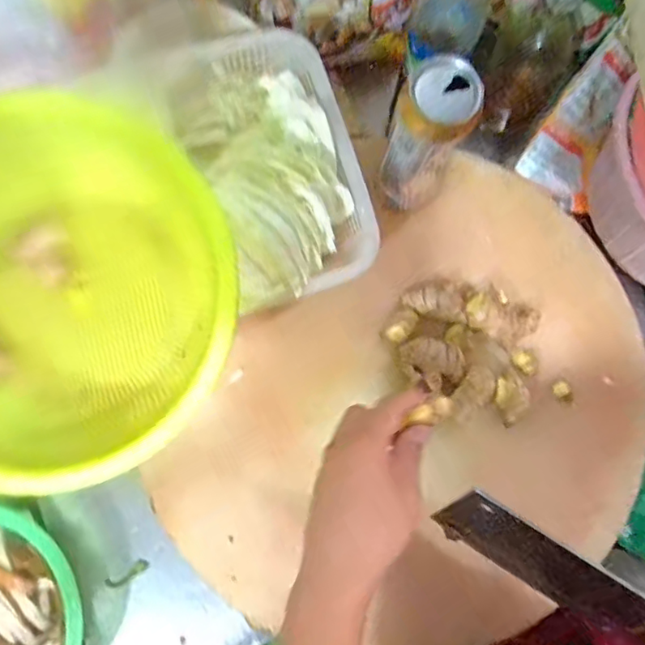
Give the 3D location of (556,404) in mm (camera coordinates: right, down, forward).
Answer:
(211, 74, 507)

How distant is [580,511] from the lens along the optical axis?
0.481 meters

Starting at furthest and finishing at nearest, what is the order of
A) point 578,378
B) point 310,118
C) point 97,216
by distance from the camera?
point 578,378, point 310,118, point 97,216

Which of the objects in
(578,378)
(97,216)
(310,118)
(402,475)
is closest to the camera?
(402,475)

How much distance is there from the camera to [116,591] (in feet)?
1.644

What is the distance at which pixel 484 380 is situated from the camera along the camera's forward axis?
1.648 feet

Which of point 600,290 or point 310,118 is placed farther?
point 600,290

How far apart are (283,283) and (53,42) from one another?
1.026 ft

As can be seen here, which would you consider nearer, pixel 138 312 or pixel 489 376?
pixel 138 312

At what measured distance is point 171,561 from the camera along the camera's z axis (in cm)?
51.0

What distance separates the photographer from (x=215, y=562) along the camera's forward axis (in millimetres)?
467

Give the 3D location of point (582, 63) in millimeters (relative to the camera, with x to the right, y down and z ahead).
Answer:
(233, -232, 502)

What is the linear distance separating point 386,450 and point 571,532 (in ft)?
0.720

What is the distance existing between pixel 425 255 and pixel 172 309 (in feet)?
0.853

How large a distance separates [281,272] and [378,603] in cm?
30.0

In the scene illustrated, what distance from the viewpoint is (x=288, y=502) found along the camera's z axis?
1.609 feet

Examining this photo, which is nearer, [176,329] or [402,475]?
[402,475]

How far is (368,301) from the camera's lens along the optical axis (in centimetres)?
57.8

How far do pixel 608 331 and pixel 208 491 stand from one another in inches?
15.40

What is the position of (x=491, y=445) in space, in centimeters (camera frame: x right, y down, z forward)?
(14.8, 10.8, 49.2)

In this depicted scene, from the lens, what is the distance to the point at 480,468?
0.489m

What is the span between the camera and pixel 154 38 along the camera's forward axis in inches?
20.04

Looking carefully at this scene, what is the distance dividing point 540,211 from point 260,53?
0.301m
